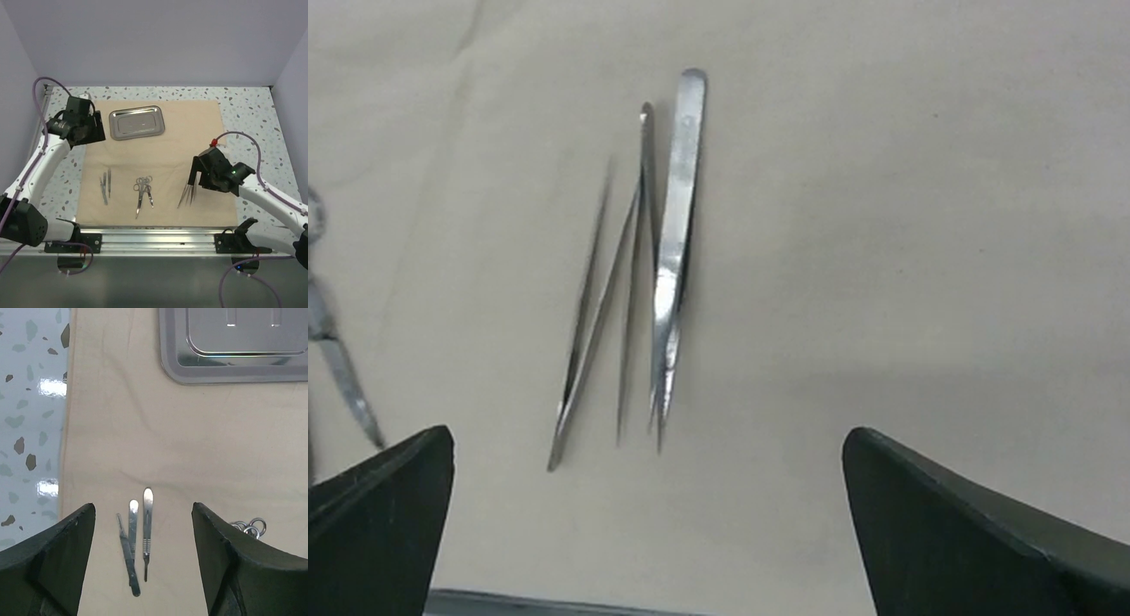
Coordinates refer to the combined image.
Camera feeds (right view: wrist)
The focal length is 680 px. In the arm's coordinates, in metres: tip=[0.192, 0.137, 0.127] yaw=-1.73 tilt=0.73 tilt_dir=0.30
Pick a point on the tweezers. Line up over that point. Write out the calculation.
Tweezers: at (669, 263)
Spot straight below the gripper: (763, 347)
Gap right in the image ~ -0.035 m
Gap up in the image ~ 0.030 m
Image right, in the arm's axes = (cos(yaw), sin(yaw)) = (cos(-1.73), sin(-1.73)) = (-0.159, -0.987)
Image up, in the arm's axes = (-sin(yaw), cos(yaw)) = (0.987, -0.159)
Move = gap right * image right + gap up * image up = -0.035 * (-0.159, -0.987) + 0.030 * (0.987, -0.159) = (0.035, 0.030) m
Goal = tip + move = (0.192, 0.137) + (0.035, 0.030) = (0.227, 0.167) m
Length of the move = sqrt(0.035**2 + 0.030**2) = 0.046 m
Already lined up (within 0.02 m)? 0.046 >= 0.02, so no
